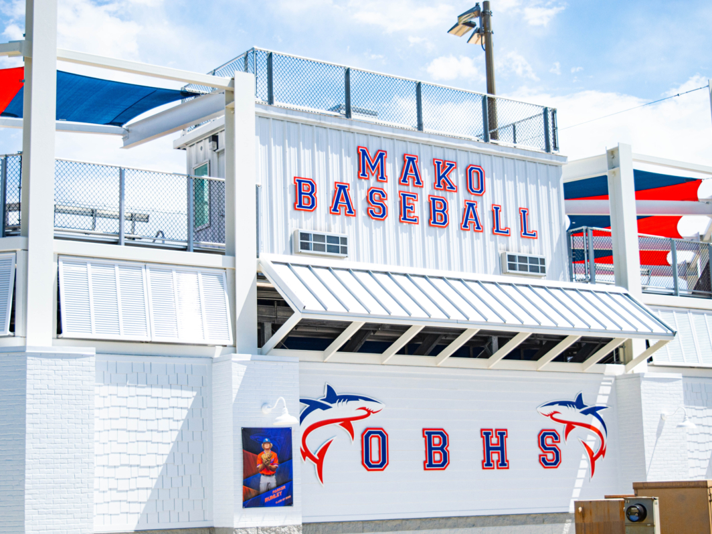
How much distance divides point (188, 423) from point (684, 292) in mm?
13976

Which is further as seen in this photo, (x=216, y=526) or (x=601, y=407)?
(x=601, y=407)

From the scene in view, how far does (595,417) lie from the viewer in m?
20.7

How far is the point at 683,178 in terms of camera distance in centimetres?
2477

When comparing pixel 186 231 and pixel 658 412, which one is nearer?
pixel 186 231

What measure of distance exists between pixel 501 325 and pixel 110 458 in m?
7.70

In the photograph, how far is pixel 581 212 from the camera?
25.3m

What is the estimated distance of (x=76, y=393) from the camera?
14.6 metres

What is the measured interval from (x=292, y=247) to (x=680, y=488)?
8.46m

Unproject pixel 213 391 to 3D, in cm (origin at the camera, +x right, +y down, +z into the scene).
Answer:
(-252, 220, 1629)

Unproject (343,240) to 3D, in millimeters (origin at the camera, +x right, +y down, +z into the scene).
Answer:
(-258, -550, 19108)

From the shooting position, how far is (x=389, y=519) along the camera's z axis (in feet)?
57.7

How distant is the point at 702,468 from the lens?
2211 cm

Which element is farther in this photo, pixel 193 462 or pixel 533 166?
pixel 533 166

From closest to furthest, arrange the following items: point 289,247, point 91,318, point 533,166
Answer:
point 91,318 < point 289,247 < point 533,166

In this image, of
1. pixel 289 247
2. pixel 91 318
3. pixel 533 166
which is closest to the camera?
pixel 91 318

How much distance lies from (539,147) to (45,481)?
13.9 m

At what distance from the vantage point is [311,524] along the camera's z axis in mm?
16700

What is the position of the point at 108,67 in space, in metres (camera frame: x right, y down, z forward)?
(-4.43, -3.58, 16.43)

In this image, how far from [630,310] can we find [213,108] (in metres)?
10.2

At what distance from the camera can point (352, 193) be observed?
19484 millimetres

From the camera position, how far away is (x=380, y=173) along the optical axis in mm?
19862

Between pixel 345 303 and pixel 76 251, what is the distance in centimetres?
473
